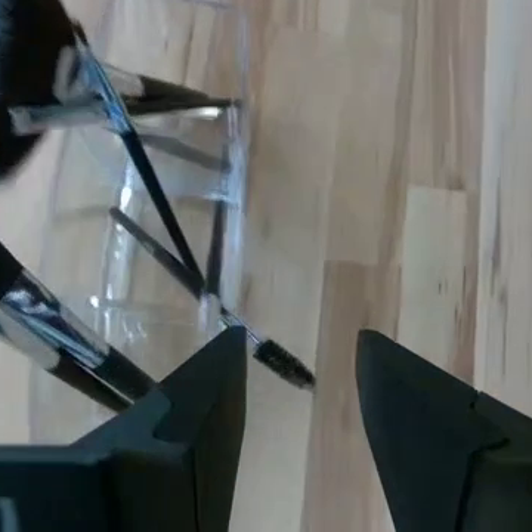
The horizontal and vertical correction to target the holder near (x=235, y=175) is 0.029 metres to the left and 0.015 metres up.
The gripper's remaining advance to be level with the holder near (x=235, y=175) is 0.169 metres.
